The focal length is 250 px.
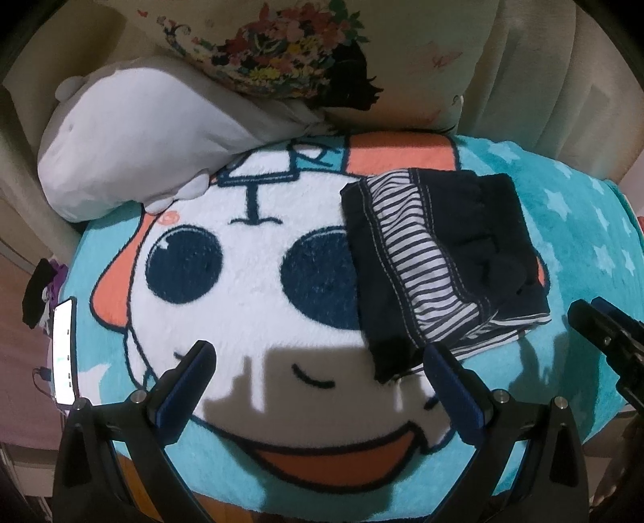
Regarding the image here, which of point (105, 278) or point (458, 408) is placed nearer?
point (458, 408)

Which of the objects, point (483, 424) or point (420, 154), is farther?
point (420, 154)

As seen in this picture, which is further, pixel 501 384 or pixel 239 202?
pixel 239 202

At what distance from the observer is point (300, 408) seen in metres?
0.16

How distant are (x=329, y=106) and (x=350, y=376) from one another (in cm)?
27.0

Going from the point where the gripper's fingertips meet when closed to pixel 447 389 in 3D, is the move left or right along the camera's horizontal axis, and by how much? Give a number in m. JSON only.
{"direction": "right", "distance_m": 0.054}

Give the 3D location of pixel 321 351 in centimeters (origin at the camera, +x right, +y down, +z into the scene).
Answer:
(0.2, 6.0, 17.4)

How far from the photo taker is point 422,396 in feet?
0.49

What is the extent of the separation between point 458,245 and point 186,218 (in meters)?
0.27

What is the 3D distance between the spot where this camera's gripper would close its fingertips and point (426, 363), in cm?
5.9

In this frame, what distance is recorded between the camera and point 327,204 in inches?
9.10

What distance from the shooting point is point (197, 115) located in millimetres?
200

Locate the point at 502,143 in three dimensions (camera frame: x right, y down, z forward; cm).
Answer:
(27.3, -18.8, 25.4)

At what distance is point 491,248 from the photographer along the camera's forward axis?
14.3cm

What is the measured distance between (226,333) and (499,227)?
0.755ft

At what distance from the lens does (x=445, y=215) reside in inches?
6.15

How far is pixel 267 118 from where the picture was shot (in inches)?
9.62

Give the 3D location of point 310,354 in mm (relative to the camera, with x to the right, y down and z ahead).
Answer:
(-6, 62, 175)

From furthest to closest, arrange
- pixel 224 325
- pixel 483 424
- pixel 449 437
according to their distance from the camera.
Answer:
pixel 224 325 > pixel 449 437 > pixel 483 424

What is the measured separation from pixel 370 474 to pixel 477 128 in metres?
0.42

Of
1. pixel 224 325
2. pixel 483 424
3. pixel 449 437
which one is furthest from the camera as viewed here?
pixel 224 325

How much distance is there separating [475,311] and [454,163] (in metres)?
0.20

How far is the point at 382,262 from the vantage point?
6.47 inches

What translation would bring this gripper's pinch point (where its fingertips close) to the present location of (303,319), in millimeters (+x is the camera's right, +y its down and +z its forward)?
(-11, 3, 57)

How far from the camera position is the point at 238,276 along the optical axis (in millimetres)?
211

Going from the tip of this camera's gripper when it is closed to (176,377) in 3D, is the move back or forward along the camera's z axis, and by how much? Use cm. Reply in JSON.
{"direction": "back", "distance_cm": 5.4}

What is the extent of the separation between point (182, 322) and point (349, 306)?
5.87 inches
